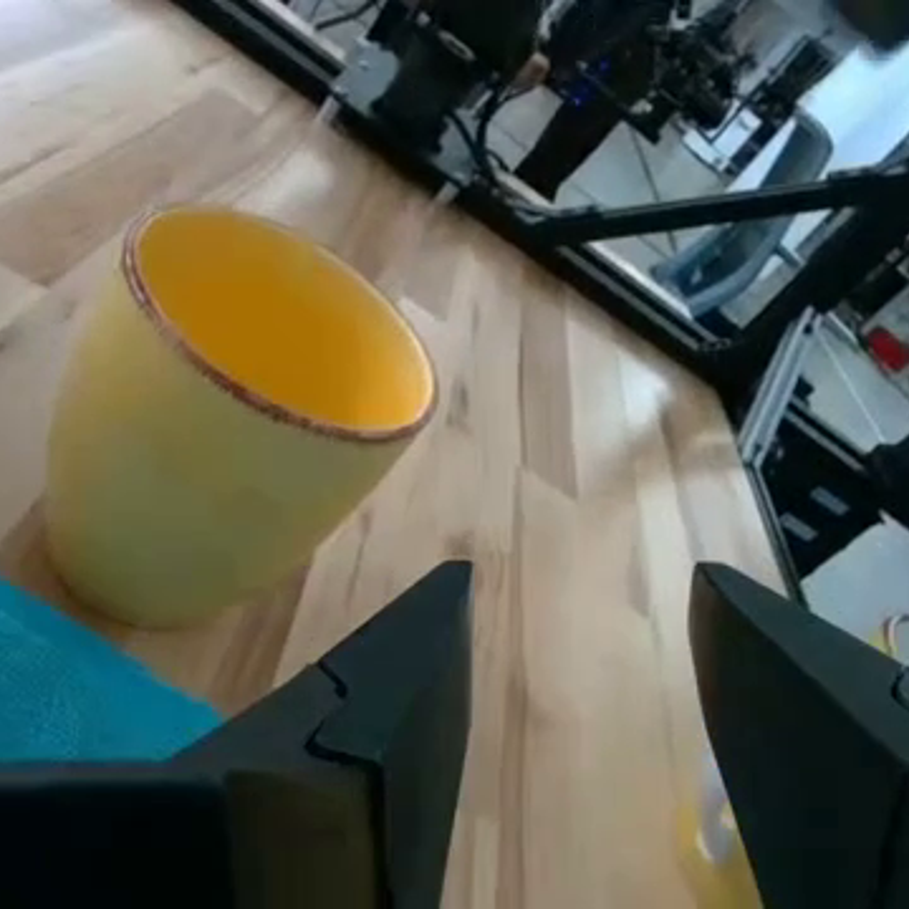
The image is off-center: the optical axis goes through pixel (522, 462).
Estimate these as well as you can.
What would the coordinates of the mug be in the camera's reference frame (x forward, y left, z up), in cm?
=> 19.5, 8.0, -0.4
